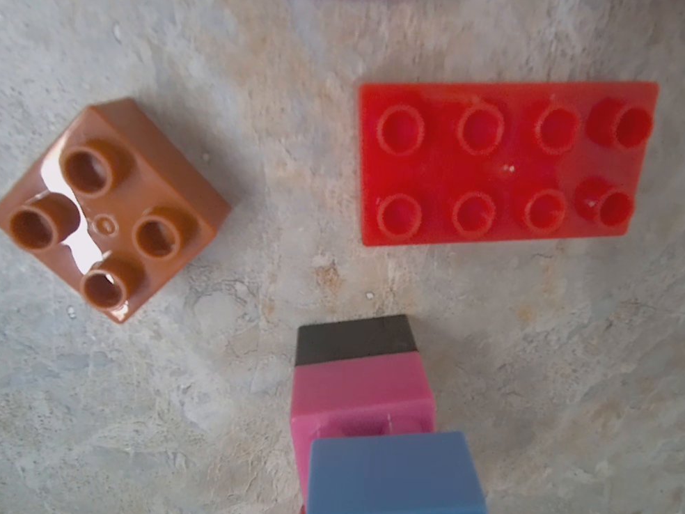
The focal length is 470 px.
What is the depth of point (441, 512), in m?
0.08
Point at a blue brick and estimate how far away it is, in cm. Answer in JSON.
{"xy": [394, 483], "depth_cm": 8.6}
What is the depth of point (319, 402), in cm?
10.6
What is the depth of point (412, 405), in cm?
10.6
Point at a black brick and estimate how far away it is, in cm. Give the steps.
Position in the image: (355, 339)
Opposite edges: (295, 346), (411, 331)
Size in pixels = √((411 − 295)² + (346 − 331)²) = 117 px
True size ≈ 3.1 cm
Distance = focal length × true size ÷ size in pixels = 470 × 3.1 ÷ 117 = 12.5 cm
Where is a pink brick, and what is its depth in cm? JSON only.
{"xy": [362, 389], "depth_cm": 10.9}
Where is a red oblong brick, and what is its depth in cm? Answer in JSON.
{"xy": [507, 164], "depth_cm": 10.4}
